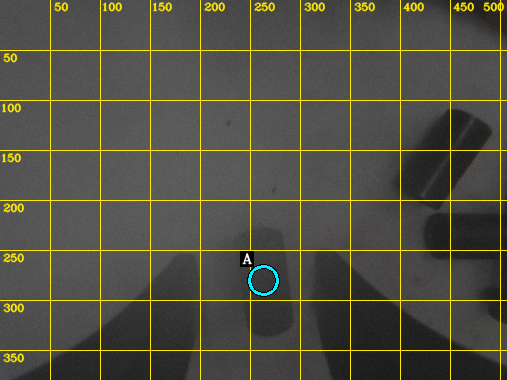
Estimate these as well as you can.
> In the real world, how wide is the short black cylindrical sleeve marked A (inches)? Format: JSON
{"answer_in": 0.7}
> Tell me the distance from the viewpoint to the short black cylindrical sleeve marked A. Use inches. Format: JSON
{"answer_in": 5.2}
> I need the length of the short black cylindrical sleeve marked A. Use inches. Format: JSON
{"answer_in": 1.5}
